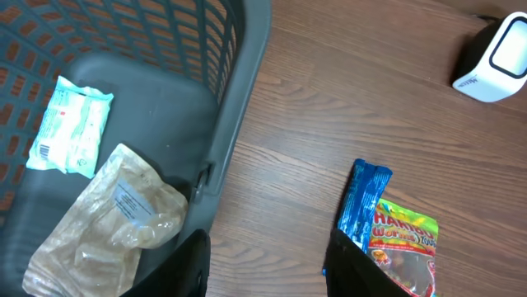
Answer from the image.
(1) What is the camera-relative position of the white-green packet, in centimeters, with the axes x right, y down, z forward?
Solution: [-26.4, -3.4, 36.2]
